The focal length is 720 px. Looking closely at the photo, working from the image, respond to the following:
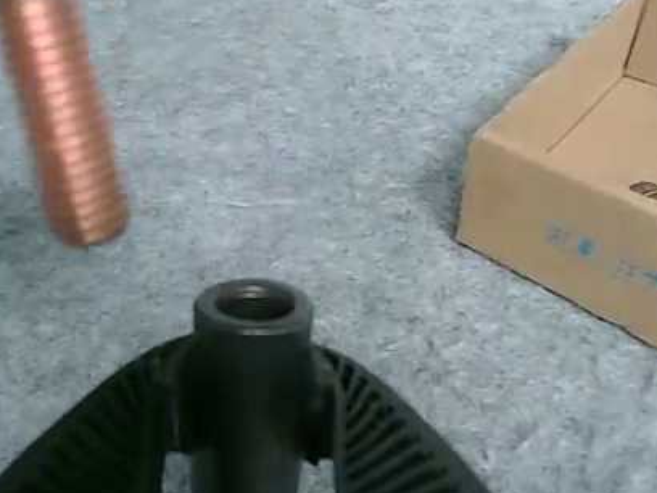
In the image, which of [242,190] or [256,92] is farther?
[256,92]

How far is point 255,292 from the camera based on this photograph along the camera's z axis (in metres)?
0.118

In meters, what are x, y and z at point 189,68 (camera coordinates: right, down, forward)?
(-0.074, -0.095, 0.381)

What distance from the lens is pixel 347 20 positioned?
0.414 m

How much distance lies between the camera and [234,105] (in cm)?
35.6

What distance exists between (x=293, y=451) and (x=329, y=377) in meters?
0.014

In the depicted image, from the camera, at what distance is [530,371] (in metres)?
0.242

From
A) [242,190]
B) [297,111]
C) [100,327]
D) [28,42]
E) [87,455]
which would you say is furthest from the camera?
[297,111]

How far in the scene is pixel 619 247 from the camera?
0.233m

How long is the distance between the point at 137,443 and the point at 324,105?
27.4 cm

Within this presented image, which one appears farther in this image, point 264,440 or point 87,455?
point 264,440

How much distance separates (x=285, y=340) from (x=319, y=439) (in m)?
0.020

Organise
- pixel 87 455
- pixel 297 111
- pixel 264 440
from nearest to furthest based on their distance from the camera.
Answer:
pixel 87 455
pixel 264 440
pixel 297 111

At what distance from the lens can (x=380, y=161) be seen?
0.321 m

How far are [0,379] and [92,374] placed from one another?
1.24 inches

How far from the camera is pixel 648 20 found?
1.102ft

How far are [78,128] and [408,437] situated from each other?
0.198 feet

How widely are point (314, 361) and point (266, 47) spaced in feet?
1.002

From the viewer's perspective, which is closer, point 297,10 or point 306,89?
point 306,89

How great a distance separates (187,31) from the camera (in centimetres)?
41.0

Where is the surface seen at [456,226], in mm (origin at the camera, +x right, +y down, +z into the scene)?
(51, -8, 291)

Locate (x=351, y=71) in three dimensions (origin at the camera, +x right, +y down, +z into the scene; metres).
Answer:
(0.012, -0.091, 0.375)

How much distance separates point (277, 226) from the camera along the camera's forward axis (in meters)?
0.293
